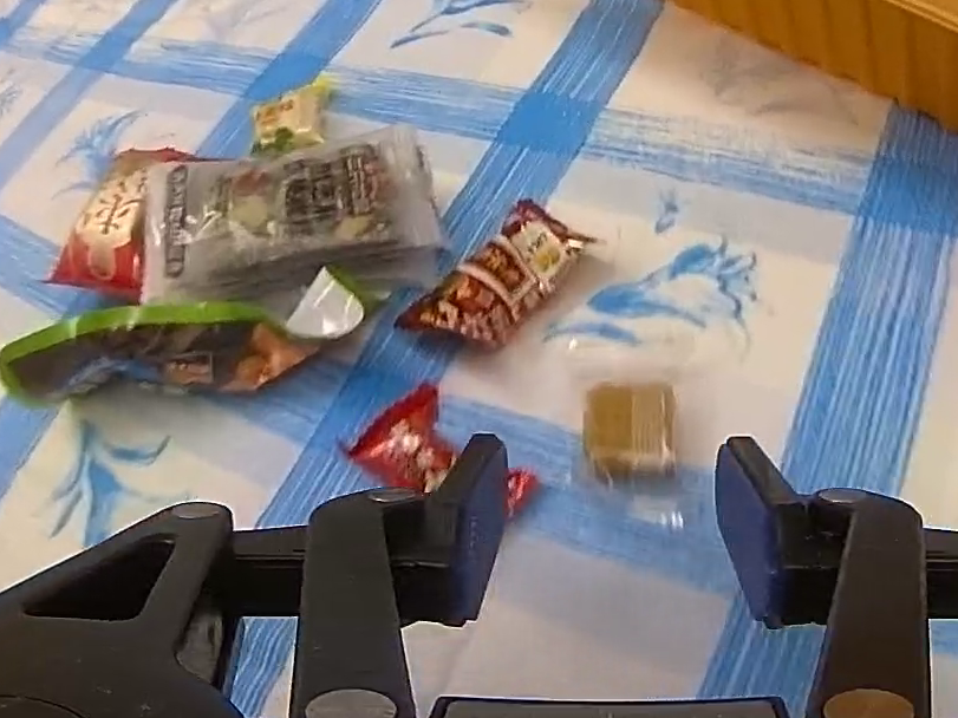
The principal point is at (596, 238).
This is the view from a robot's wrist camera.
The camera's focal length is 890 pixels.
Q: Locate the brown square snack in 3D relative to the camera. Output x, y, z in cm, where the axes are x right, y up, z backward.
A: (0.6, -4.1, -19.7)
